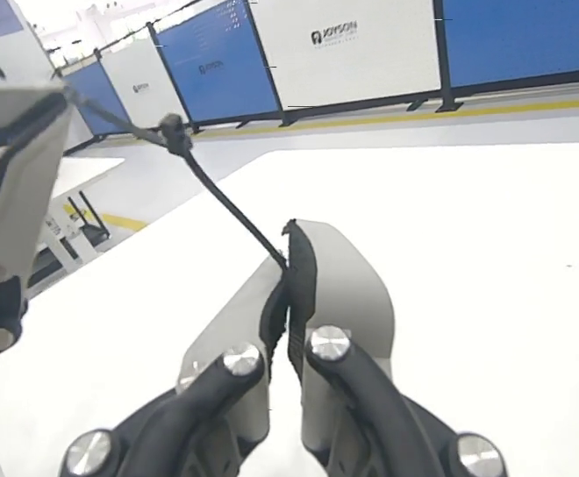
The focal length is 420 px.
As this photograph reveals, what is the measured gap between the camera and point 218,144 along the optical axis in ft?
10.847

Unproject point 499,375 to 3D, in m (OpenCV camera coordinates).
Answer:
(0.130, 0.083, 0.235)

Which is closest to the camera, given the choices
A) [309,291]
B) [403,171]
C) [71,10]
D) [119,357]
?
[309,291]

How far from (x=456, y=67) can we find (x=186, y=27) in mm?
2192

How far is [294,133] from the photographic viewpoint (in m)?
2.880

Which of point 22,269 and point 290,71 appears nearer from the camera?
point 22,269

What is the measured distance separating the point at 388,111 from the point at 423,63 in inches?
13.59

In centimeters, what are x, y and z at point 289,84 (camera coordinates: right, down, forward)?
(2.9, -116.5, 303.9)

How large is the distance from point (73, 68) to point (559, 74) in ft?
15.335

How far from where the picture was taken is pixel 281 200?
0.553 metres

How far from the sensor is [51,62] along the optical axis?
15.122 feet

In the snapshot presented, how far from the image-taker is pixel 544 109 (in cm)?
190.6

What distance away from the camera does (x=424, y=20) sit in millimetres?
2195

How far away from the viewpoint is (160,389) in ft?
1.037

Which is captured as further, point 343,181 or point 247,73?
point 247,73

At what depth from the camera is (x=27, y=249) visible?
4.10 inches

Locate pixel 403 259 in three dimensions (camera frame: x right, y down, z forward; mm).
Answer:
(107, 19, 359)

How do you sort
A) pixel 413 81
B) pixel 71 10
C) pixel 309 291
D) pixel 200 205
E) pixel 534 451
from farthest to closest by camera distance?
1. pixel 71 10
2. pixel 413 81
3. pixel 200 205
4. pixel 534 451
5. pixel 309 291

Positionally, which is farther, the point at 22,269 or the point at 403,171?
the point at 403,171

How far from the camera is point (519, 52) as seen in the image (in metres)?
1.998

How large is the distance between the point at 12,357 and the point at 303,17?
2749 mm

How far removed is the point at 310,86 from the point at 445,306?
2.878m

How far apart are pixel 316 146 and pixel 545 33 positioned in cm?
128.4
